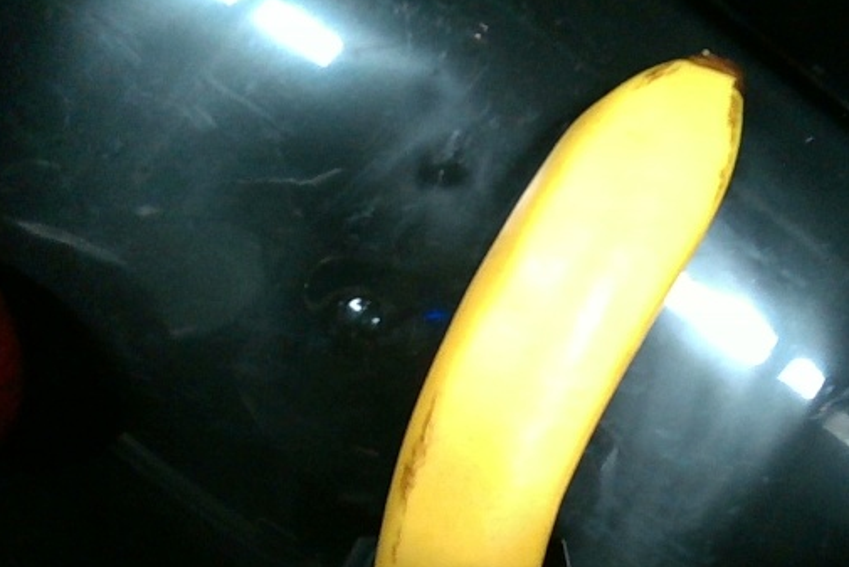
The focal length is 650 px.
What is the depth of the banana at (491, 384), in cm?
12.0
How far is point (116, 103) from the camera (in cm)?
14.6
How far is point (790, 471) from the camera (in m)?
0.160
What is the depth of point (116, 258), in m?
0.149
